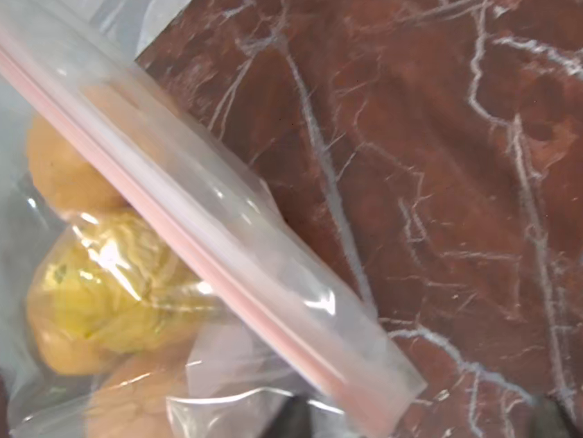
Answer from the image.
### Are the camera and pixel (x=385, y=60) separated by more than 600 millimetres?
no

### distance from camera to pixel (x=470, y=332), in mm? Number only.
198

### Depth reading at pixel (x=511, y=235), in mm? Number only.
198

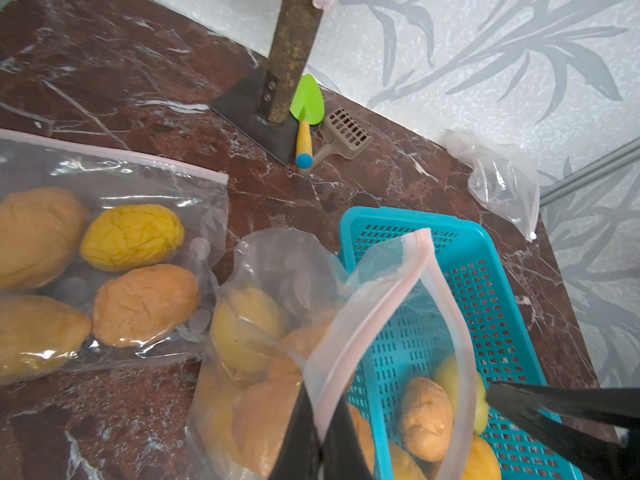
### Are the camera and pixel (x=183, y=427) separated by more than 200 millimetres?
yes

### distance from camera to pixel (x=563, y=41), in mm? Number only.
484

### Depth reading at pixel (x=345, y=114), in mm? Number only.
507

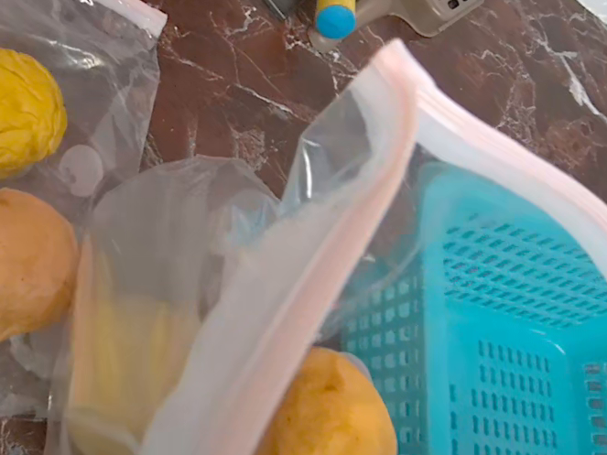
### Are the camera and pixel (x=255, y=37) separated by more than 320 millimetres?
yes

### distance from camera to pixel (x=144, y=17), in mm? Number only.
336

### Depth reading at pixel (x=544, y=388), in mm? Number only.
477

